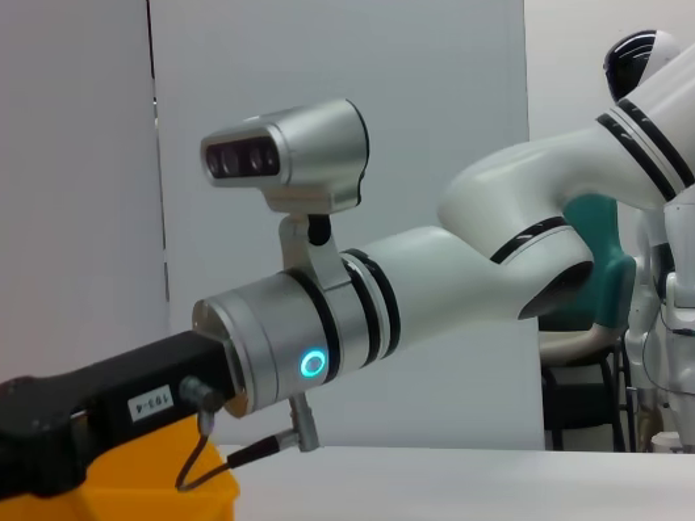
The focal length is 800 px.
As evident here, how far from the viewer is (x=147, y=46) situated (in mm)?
865

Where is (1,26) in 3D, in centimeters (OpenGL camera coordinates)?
(-27.7, 18.8, -64.3)

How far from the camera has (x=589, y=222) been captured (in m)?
1.80

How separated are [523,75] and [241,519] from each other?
0.48 meters

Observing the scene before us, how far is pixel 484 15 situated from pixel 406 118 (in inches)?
4.88

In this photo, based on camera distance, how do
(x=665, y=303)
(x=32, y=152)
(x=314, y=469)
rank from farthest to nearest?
(x=665, y=303) → (x=314, y=469) → (x=32, y=152)

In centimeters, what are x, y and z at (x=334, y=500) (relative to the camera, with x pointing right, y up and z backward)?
(-1.1, -20.2, -67.3)

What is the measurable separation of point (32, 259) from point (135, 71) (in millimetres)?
267

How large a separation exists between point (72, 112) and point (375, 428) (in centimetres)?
43.3

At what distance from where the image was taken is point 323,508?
2.153ft

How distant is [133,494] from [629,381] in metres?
2.00

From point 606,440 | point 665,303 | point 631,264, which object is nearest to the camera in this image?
point 631,264

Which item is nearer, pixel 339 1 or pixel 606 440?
pixel 339 1

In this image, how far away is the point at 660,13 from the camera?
2356mm

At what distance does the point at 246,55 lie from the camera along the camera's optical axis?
33.21 inches

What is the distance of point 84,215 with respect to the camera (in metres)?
0.74

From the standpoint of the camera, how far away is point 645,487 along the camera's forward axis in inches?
26.28

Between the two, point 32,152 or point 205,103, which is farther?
point 205,103

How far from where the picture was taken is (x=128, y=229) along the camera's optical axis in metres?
0.81

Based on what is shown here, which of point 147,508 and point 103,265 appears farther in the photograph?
point 103,265

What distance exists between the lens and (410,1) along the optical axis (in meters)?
0.80

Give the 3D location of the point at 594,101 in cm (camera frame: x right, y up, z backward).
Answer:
(73.3, 47.3, -240.1)

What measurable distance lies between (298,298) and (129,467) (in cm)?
20.4
